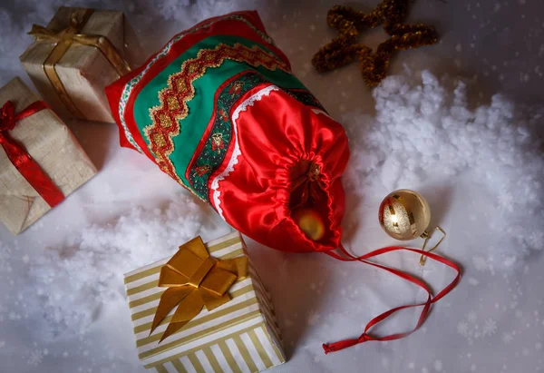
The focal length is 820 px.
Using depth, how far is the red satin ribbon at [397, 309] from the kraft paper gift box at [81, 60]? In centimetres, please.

I get 46.4 centimeters.

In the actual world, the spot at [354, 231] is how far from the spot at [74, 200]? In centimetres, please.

Best guess: 34.6 centimeters.

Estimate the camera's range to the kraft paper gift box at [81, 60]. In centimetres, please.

97.0 centimeters, roughly.

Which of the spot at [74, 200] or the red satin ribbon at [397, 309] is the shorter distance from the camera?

The red satin ribbon at [397, 309].

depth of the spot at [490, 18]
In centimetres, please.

Its depth is about 97.7 centimeters.

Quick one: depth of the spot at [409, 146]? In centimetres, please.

It's about 93.2 centimeters away.

